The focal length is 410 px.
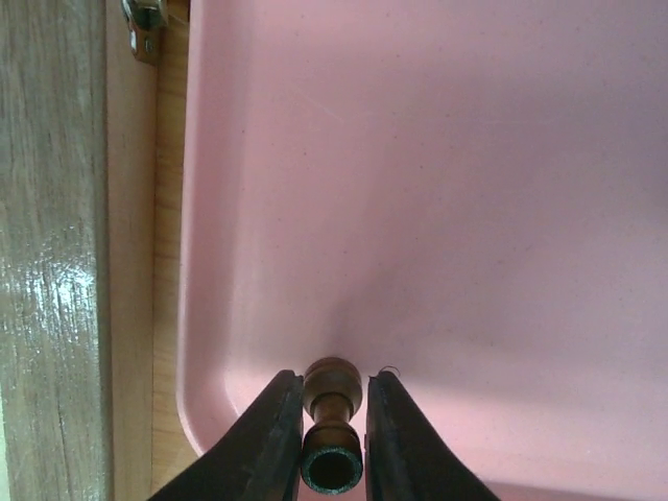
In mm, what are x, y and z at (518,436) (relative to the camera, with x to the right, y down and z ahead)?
(54, 55, 119)

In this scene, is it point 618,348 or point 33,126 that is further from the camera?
point 618,348

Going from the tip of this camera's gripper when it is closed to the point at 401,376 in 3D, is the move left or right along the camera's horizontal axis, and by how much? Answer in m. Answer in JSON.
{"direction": "right", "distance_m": 0.018}

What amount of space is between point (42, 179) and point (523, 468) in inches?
5.73

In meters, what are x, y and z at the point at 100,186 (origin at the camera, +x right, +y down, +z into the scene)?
(-0.047, -0.013, 0.081)

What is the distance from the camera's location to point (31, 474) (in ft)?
0.33

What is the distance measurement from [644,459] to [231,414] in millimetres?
122

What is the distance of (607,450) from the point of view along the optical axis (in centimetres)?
11.9

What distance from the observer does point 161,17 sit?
0.269ft

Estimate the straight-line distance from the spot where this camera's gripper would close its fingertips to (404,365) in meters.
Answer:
0.03

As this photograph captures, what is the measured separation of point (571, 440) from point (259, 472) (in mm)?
107

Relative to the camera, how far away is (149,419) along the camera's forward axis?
11.9 cm

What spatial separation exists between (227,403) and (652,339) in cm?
11.9

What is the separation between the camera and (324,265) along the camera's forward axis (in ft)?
0.35

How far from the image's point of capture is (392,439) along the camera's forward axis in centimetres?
6.1

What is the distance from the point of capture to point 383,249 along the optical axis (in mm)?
104

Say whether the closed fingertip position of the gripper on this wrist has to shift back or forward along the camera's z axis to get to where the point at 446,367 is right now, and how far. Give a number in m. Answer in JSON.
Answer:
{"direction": "forward", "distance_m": 0.018}

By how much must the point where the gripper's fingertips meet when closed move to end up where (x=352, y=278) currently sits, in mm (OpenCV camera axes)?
(4, -27, 11)

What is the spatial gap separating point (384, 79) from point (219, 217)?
0.167 feet

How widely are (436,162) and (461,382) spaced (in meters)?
0.06

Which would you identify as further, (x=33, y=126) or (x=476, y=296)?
(x=476, y=296)

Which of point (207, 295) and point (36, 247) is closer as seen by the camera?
point (36, 247)

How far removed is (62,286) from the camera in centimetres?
8.6

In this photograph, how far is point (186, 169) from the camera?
0.289 ft

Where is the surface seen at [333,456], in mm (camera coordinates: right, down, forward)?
(0, 40, 78)
